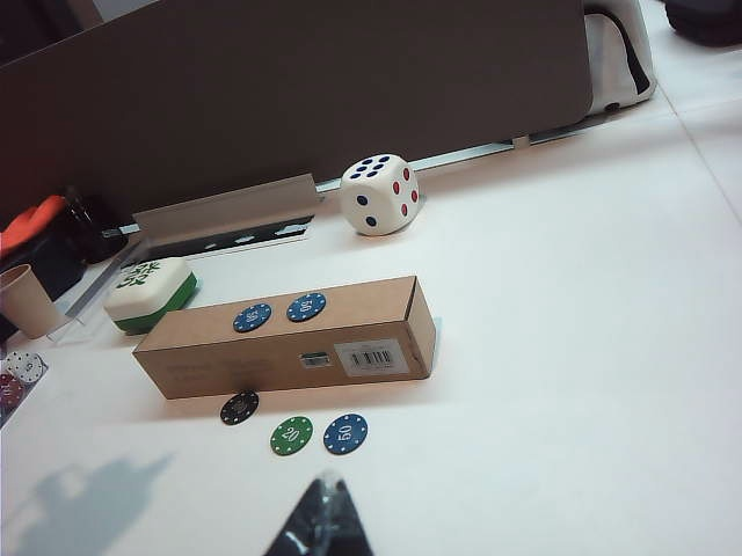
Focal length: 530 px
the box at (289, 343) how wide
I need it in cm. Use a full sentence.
The real-world width of the box at (289, 343) is close to 9.2 centimetres.

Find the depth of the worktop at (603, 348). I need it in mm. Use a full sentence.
The z-distance from the camera to the worktop at (603, 348) is 426 millimetres.

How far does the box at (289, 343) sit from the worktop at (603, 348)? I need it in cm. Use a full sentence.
Between the worktop at (603, 348) and the box at (289, 343), the distance is 26.6 centimetres.

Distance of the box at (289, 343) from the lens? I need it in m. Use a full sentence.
The distance from the camera to the box at (289, 343) is 0.475 metres.

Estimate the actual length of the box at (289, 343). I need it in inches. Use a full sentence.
The object referred to as the box at (289, 343) is roughly 11.9 inches long.

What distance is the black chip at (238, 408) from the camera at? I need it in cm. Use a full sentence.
The range from the camera to the black chip at (238, 408) is 51.1 centimetres.

